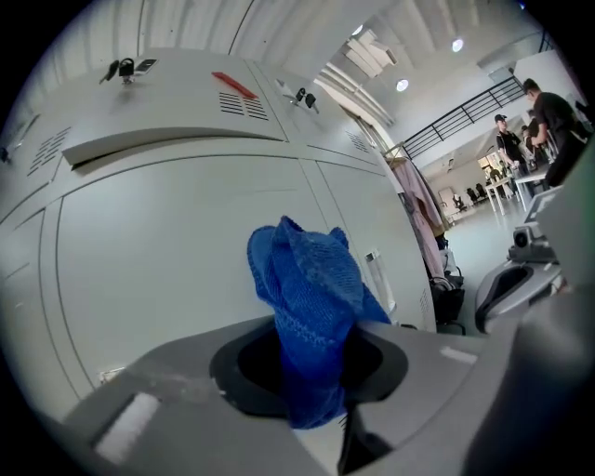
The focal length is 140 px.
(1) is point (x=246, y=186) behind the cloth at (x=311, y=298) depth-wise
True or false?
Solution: true
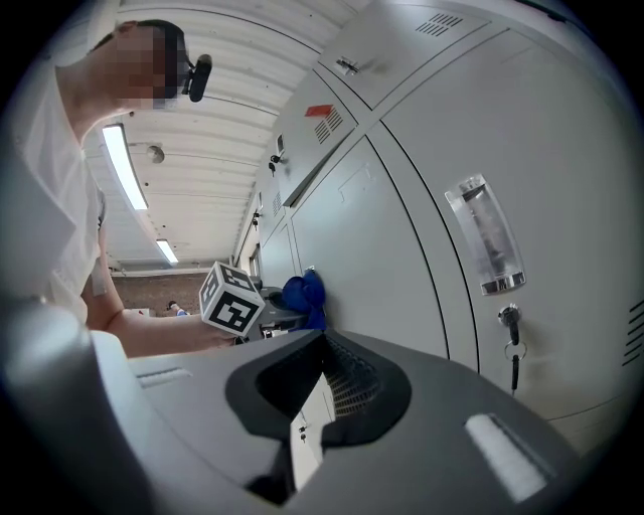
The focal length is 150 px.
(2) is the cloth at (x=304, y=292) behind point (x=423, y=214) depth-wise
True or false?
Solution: true
